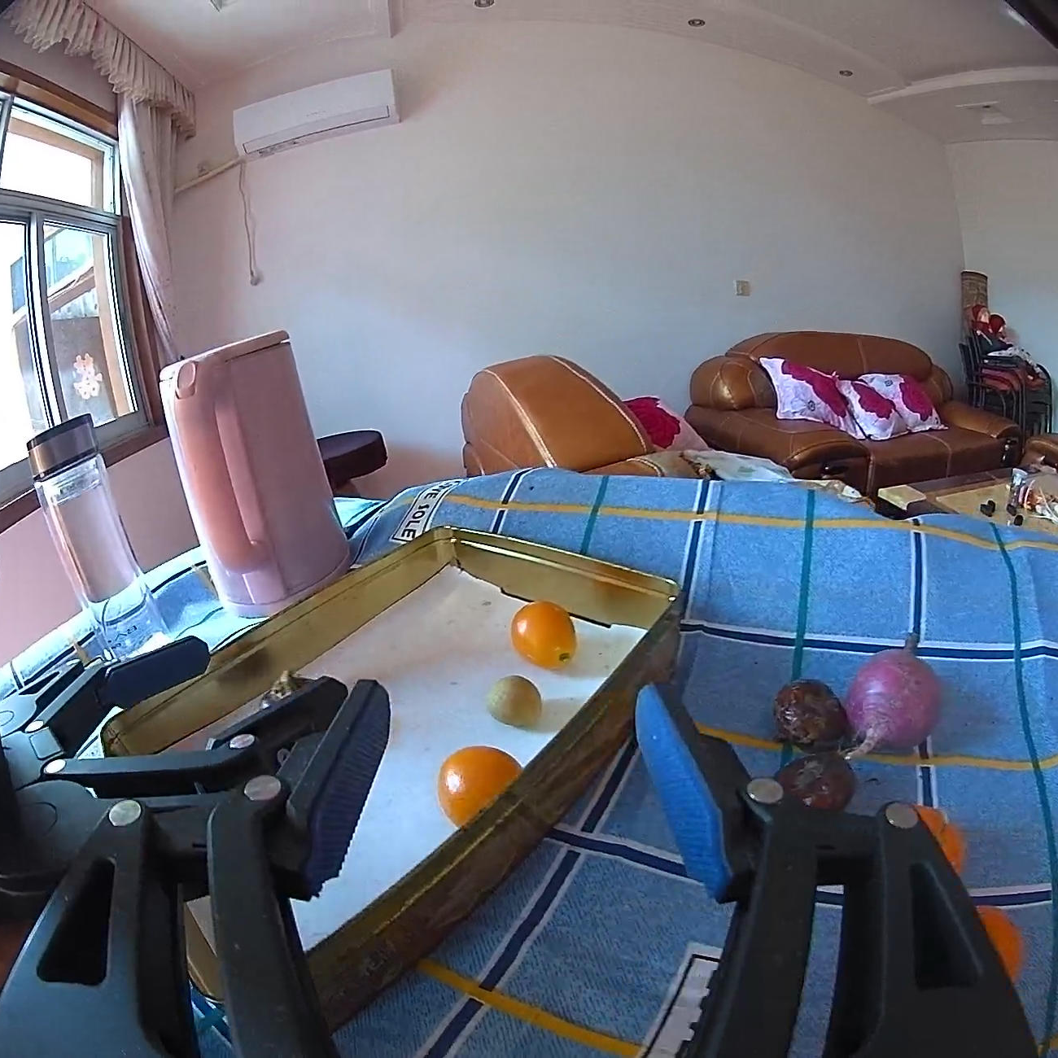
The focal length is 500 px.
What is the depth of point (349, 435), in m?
2.142
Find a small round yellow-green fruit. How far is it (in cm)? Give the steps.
Position in the image: (511, 699)
Edges: (488, 691), (542, 709)
Apparent span = √((542 - 488)² + (709 - 691)²) = 57 px
Physical span ≈ 2.8 cm
Distance = focal length × physical span / apparent span = 500 × 2.8 / 57 = 24.6 cm
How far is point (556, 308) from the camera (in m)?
2.235
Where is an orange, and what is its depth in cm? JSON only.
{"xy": [474, 776], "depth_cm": 17.9}
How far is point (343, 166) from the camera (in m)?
1.749
